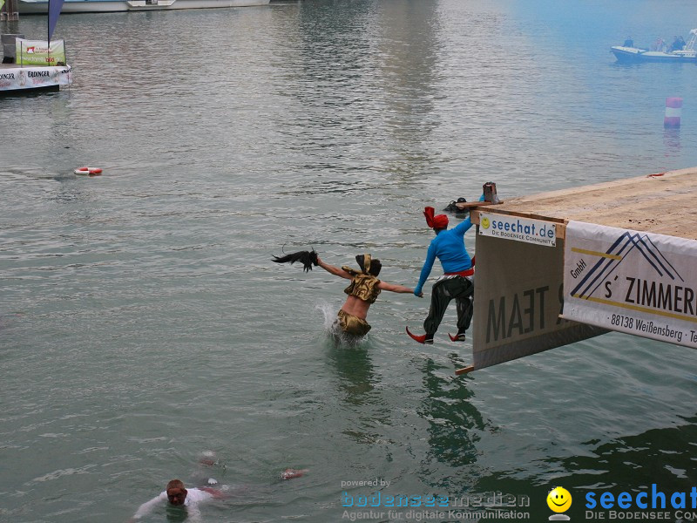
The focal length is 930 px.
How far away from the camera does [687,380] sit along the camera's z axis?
49.6 feet

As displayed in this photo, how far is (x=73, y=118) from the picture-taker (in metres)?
38.9

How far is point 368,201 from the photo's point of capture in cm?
2614

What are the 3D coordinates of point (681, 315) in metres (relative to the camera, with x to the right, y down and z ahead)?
(3.81, 0.61, 10.57)

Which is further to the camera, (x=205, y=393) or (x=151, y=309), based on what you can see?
(x=151, y=309)

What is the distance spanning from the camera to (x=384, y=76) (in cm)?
5351

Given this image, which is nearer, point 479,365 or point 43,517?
point 43,517

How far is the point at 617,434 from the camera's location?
44.1 feet

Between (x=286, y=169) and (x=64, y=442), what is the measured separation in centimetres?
1807

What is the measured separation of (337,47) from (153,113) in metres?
31.9

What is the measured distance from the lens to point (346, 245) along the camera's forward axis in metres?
22.0

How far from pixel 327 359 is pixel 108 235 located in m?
9.31

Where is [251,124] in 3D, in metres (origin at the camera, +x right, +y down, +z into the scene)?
(-3.99, -5.64, 38.16)

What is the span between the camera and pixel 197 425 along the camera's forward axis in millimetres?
13459

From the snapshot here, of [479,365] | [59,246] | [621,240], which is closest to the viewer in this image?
[621,240]

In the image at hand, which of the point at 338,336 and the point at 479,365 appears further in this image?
the point at 338,336

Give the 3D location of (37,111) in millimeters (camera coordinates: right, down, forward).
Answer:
(-13620, -6572, 40723)

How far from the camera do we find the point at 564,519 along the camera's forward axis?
11468 mm

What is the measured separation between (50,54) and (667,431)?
3973cm

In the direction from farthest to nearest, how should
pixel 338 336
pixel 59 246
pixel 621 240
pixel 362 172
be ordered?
pixel 362 172 → pixel 59 246 → pixel 338 336 → pixel 621 240

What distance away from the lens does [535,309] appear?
46.8 feet

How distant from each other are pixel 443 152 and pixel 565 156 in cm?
434

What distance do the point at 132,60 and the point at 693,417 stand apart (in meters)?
50.1
